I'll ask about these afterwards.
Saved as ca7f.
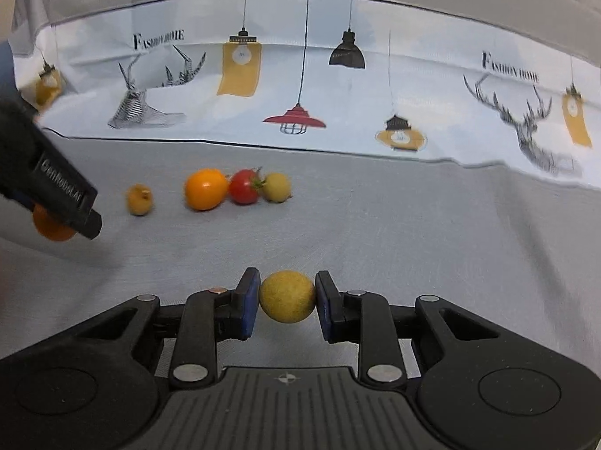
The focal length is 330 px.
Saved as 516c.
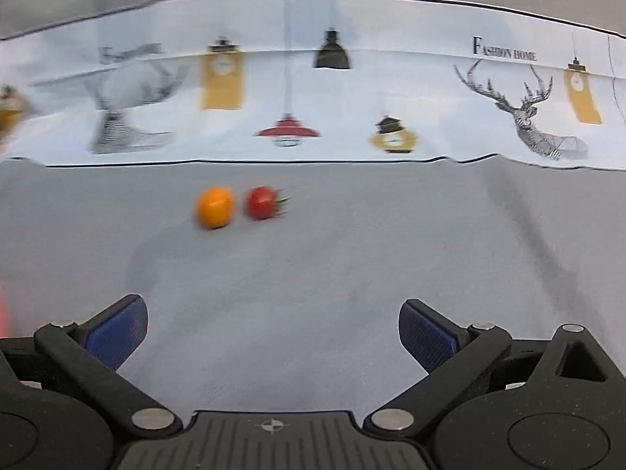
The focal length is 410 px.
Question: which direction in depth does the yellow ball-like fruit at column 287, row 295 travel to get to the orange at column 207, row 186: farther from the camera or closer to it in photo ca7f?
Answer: farther

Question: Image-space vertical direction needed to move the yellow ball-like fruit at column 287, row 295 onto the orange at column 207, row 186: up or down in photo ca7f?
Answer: up

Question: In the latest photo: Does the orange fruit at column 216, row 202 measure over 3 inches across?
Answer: nope

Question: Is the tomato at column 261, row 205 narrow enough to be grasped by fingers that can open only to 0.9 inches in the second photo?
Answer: nope

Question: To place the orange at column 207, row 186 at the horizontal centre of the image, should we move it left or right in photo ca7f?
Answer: right

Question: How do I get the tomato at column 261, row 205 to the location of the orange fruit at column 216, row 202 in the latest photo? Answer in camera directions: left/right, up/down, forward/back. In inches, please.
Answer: 1.7 inches left / 0.1 inches up / 0.3 inches back

